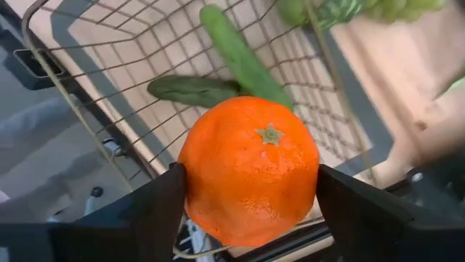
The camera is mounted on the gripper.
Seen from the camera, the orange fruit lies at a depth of 9.1 cm.
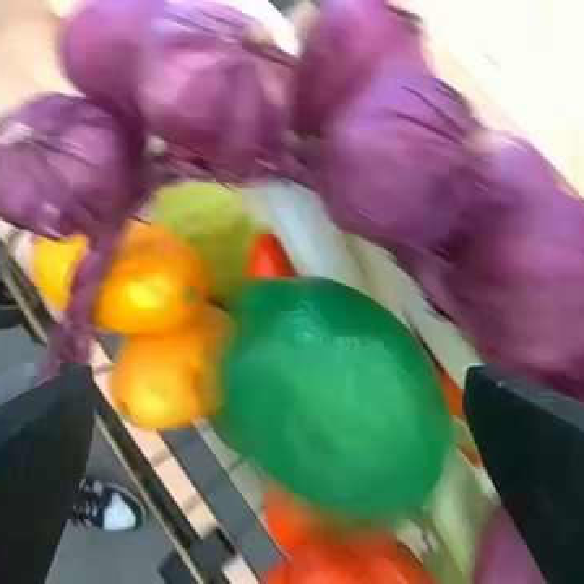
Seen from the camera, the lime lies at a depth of 16.0 cm.
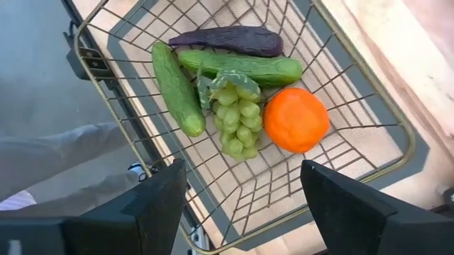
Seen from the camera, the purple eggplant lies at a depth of 29.3 cm.
